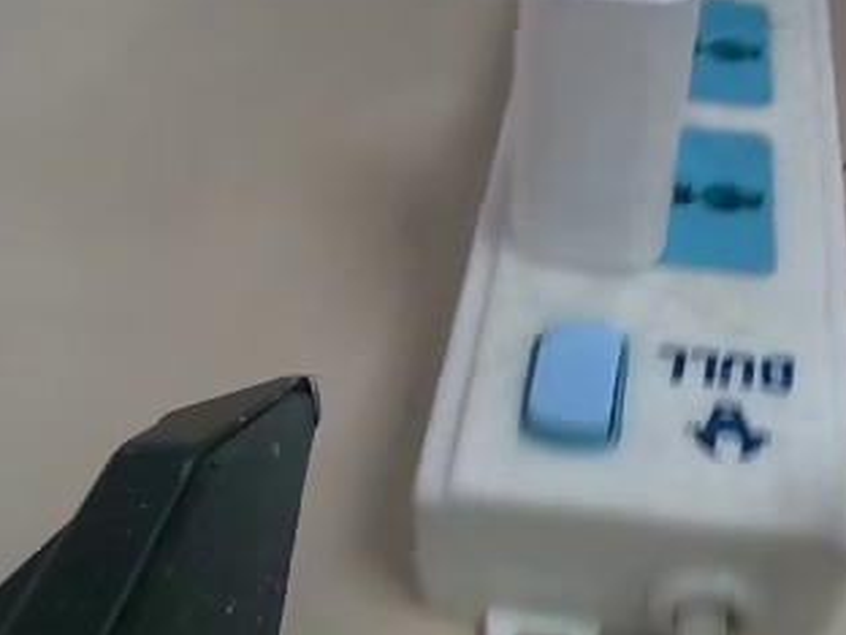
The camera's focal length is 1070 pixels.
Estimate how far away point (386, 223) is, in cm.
19.1
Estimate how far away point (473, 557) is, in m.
0.14
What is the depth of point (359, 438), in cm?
16.2
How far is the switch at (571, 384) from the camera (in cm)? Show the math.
True size ~ 1.2 cm
Opposite edges: (528, 379), (622, 390)
Size in pixels = sqrt((622 - 528)**2 + (390 - 379)**2) = 95 px
Distance from the camera = focal length * true size / size in pixels = 1070 * 1.2 / 95 = 13.5 cm
